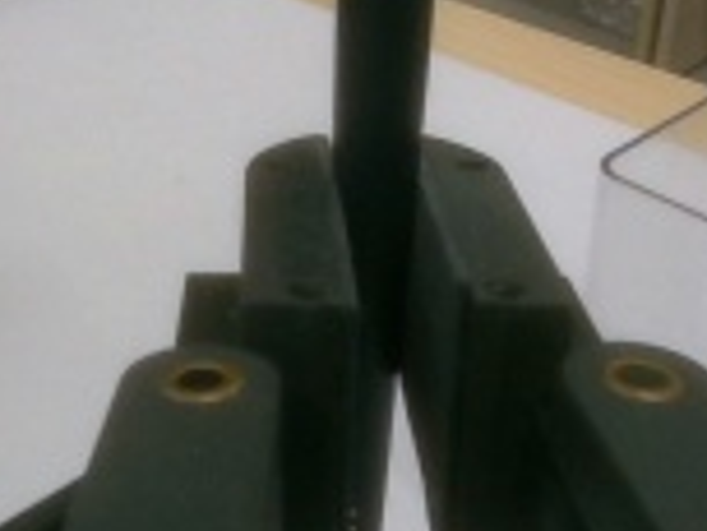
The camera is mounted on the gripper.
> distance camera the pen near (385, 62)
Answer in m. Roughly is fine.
Close to 0.09 m.
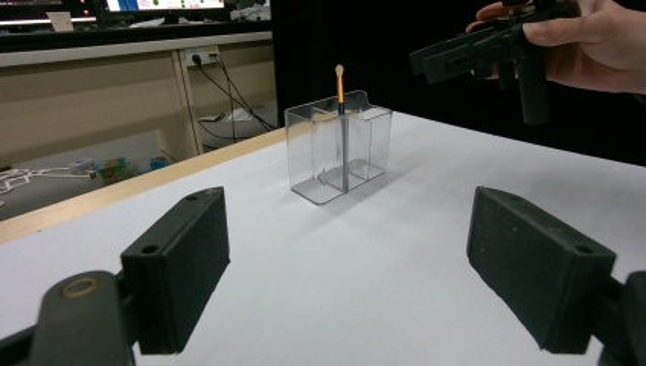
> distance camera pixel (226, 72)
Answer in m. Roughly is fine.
Close to 1.53 m.
